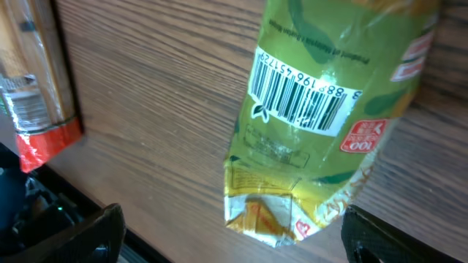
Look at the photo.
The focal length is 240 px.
Query: L/R offset to the packet located at (36, 98) from the tips? Tell me briefly.
Result: Best guess: 191 millimetres to the left.
Query: Ignoring left-right and up-down, how far ahead of the fingers along the gripper's axis is the packet located at (36, 98)? Tell me briefly.
Result: Something like 148 millimetres.
Query: How much should the hand move up or down, in its own frame, to line up with the packet located at (36, 98)? Tell me briefly.
Result: Roughly 5 millimetres up.
